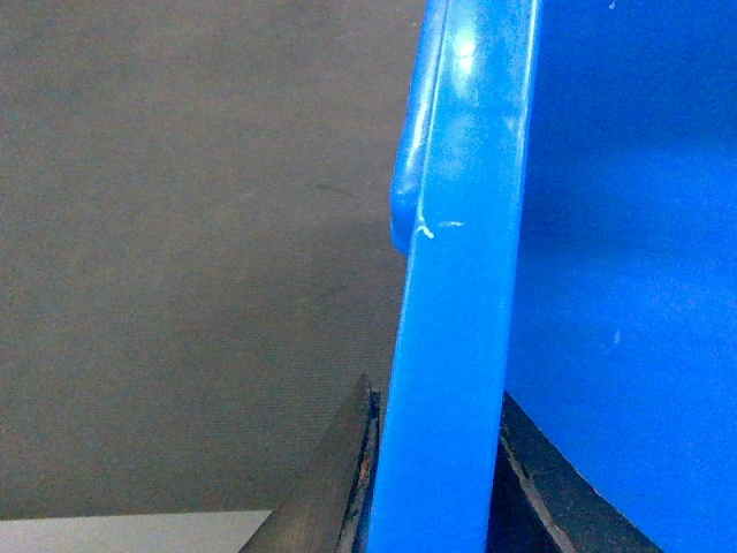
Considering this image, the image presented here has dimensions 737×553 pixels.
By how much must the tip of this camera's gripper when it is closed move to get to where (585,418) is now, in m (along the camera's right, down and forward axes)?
(0.087, 0.038, 0.115)

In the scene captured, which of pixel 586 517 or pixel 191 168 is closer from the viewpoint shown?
pixel 586 517

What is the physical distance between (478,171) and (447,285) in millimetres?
19

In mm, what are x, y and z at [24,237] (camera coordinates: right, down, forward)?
(-321, -46, 422)

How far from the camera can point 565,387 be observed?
0.221 metres

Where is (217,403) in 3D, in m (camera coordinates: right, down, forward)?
(-0.108, 0.078, 0.312)

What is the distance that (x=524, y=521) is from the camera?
0.067m

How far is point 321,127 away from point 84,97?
0.273 metres

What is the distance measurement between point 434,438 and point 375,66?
0.502 meters

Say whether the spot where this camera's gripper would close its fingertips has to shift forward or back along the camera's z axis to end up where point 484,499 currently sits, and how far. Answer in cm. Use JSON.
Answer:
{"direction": "back", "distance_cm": 3.0}

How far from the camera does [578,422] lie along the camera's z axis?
8.47 inches

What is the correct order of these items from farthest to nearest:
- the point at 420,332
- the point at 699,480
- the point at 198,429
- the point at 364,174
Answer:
the point at 364,174 > the point at 198,429 > the point at 699,480 > the point at 420,332

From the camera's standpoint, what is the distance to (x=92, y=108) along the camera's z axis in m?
0.497

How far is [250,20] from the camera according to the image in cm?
54.5

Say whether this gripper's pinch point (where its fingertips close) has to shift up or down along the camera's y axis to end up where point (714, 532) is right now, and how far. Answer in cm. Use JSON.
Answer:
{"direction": "down", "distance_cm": 7.9}

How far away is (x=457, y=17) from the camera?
0.082 metres

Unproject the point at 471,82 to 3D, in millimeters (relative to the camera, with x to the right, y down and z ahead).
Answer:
(15, -34, 76)

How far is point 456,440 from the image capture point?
0.062 metres

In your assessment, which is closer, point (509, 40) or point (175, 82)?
point (509, 40)

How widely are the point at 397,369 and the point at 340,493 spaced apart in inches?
0.87

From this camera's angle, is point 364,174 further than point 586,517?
Yes

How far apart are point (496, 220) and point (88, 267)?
0.446 m

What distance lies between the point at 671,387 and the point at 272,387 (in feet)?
0.773

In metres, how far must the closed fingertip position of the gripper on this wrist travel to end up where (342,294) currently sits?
0.256

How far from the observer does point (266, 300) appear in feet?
1.171

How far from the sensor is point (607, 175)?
24.5cm

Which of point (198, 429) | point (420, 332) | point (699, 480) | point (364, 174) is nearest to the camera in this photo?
point (420, 332)
